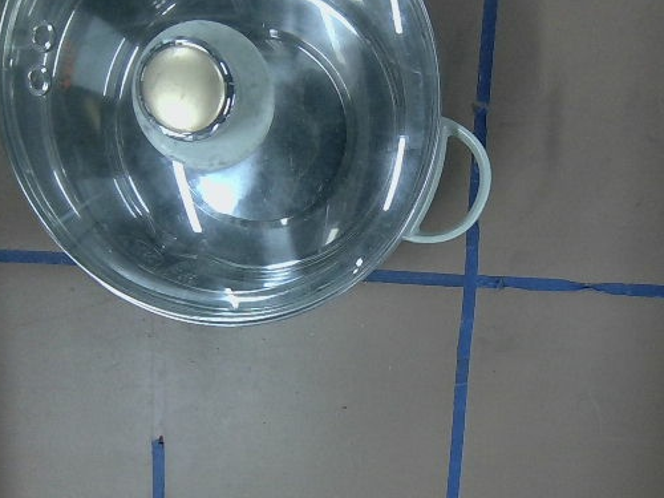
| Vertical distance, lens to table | 47.7 centimetres |
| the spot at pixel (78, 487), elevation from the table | 0.0 centimetres |
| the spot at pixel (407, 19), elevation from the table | 10.9 centimetres |
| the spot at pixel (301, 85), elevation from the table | 5.2 centimetres |
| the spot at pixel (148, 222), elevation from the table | 9.7 centimetres |
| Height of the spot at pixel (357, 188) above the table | 6.4 centimetres |
